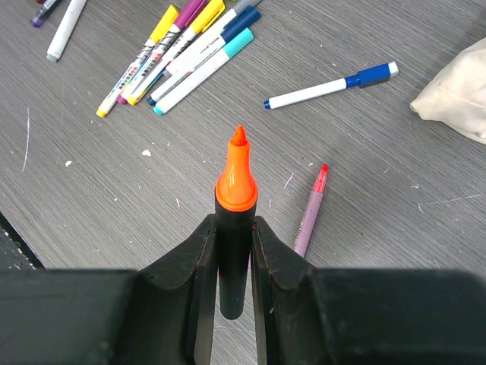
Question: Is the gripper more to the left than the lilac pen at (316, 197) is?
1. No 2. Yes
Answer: 2.

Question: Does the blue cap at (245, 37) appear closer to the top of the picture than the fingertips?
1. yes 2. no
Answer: 1.

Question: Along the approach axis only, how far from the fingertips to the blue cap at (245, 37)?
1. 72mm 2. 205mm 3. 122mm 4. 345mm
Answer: 2.

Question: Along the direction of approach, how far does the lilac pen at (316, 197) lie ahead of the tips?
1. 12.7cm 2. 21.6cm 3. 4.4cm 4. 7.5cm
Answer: 4.

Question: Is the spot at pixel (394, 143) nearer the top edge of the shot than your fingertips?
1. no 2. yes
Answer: 2.

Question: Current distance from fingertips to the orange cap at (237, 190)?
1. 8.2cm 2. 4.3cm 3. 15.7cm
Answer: 2.

